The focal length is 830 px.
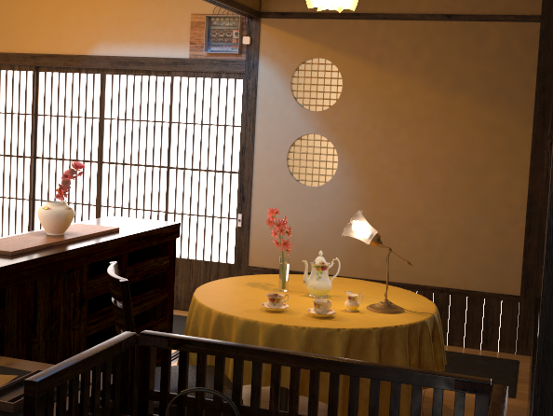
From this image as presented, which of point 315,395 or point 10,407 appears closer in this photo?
point 10,407

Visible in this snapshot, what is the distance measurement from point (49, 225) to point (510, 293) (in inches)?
139

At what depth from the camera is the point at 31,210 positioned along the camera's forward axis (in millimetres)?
7392

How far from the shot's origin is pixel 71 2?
7.07 meters

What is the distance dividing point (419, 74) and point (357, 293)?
7.33 ft

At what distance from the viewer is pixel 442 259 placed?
6.28m

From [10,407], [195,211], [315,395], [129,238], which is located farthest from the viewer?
[195,211]

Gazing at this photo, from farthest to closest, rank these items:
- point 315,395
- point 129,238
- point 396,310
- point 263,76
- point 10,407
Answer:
point 263,76 → point 129,238 → point 396,310 → point 315,395 → point 10,407

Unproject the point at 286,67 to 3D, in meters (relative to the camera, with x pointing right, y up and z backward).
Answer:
(0.08, 1.12, -6.53)

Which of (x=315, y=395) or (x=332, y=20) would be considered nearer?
(x=315, y=395)

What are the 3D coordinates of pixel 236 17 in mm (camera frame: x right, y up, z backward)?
(-319, 1537, -6613)

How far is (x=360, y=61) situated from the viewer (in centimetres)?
634

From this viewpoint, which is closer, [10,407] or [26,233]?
[10,407]

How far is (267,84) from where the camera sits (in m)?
6.59

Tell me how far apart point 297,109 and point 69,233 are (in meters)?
2.68

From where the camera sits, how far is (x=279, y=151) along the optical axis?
260 inches

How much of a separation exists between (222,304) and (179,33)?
3259mm

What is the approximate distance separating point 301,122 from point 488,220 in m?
1.63

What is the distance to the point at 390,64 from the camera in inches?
247

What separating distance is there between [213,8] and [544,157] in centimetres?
284

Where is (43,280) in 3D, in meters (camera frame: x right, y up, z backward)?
(-1.07, -0.33, -3.81)

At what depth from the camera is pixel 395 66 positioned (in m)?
6.27

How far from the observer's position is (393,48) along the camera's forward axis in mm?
6254
